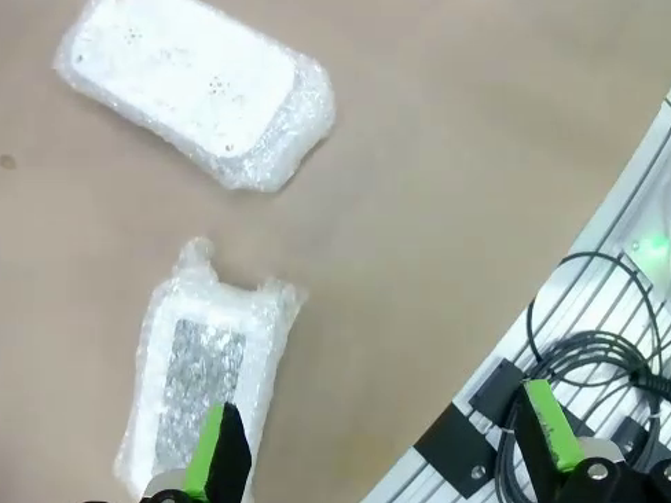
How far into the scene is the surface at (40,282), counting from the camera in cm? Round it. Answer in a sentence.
It's 31cm away.
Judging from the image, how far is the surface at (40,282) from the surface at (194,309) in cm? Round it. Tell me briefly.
Straight line: 14cm.
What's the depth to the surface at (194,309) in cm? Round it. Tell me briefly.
Maybe 27cm.
